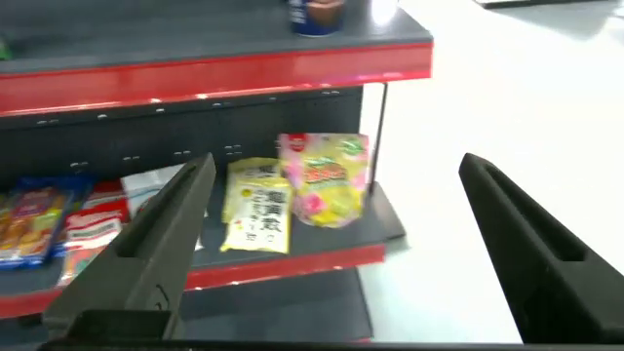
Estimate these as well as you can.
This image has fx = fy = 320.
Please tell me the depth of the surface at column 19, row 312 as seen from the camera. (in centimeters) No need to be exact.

approximately 61 cm

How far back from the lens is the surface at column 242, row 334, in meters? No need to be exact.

approximately 0.91 m

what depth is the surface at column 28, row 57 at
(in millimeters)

approximately 337 mm

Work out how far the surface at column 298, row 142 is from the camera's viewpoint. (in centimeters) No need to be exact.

approximately 60 cm

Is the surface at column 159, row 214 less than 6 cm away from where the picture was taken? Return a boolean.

false

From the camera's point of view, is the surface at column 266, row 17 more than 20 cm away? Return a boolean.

true

